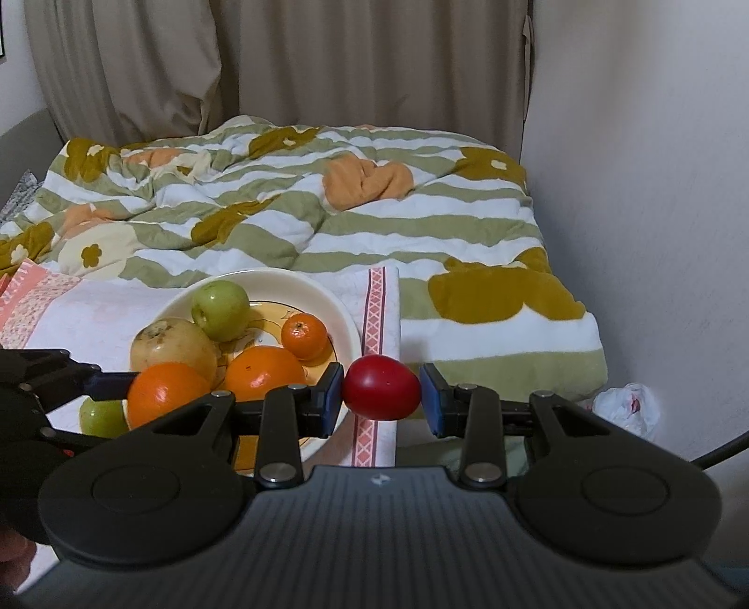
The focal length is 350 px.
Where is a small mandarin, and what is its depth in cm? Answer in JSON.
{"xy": [304, 335], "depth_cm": 26.4}
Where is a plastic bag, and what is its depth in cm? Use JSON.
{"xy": [626, 407], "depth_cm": 48.9}
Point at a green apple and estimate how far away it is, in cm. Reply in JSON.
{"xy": [219, 301], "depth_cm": 26.6}
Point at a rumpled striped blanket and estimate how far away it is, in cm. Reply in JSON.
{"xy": [327, 234], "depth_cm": 73.5}
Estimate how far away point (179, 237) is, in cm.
69.9
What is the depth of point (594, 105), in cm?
63.2
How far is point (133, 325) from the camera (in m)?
0.306
